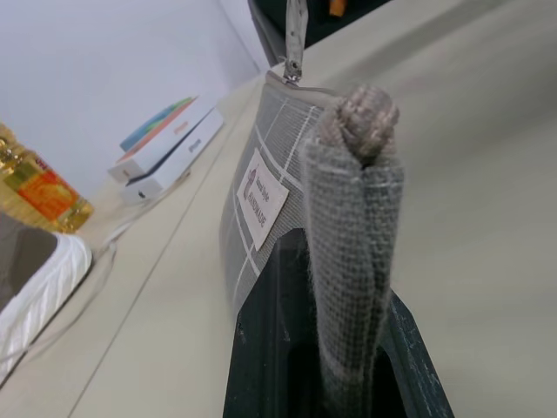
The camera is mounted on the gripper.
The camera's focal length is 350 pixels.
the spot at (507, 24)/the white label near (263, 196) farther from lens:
the spot at (507, 24)
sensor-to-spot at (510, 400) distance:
9.3 cm
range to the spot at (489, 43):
25.0 cm
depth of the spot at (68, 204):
51.1 cm
